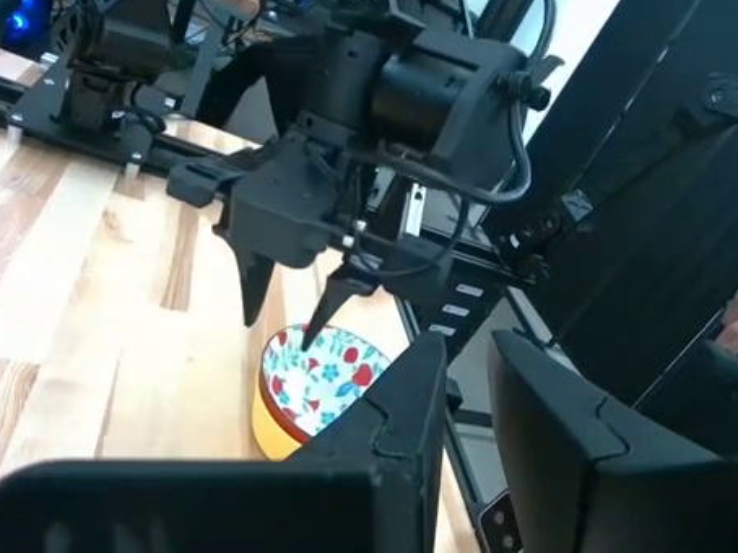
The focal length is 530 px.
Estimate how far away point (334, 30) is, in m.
0.284
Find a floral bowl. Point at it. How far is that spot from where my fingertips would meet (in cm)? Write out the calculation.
Where the fingertips would meet: at (472, 358), depth ~ 11.0 cm
Floral bowl: at (312, 381), depth ~ 43.5 cm
Ahead = object depth - fingertip depth = 43.5 - 11.0 = 32.5 cm
Right of the fingertips ~ -10.1 cm
Down from the fingertips ~ 7.6 cm
Total distance = sqrt(ahead**2 + right**2 + down**2) = sqrt(32.5**2 + (-10.1)**2 + 7.6**2) = 34.9 cm
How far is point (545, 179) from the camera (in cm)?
297.1
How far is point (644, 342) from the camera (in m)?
2.236
